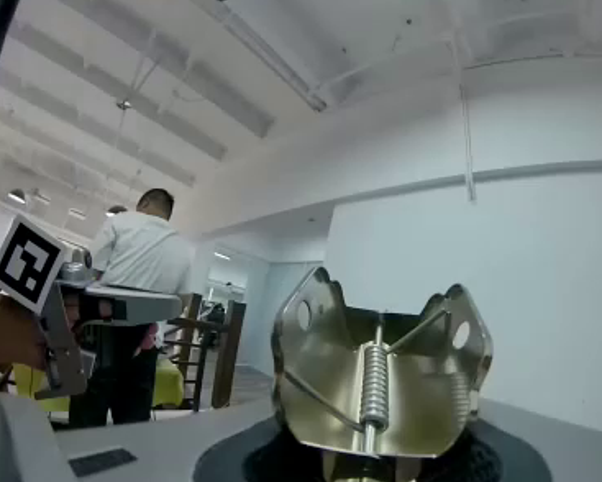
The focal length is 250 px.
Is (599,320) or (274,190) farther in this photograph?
(274,190)

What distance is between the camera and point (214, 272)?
17.832 ft

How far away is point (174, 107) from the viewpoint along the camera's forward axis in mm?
3675

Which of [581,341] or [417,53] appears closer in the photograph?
[581,341]

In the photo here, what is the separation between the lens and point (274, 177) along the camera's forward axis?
2.792 meters

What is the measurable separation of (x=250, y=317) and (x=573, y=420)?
5514 millimetres

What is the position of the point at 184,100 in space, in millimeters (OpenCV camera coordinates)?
(-1778, -2025, 3468)

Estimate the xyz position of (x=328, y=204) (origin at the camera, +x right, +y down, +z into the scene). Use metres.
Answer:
(0.214, -0.295, 1.971)

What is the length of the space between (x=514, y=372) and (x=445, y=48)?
2.289 m

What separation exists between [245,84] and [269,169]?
3.785 ft

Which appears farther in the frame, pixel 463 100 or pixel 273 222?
pixel 273 222

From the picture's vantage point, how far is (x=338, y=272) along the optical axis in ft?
5.381

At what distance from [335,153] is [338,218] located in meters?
0.672

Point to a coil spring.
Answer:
[374,374]

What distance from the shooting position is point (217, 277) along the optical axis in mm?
5480

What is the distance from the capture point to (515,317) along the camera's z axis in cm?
76.1

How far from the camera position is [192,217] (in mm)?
4842

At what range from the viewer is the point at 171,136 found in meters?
4.373
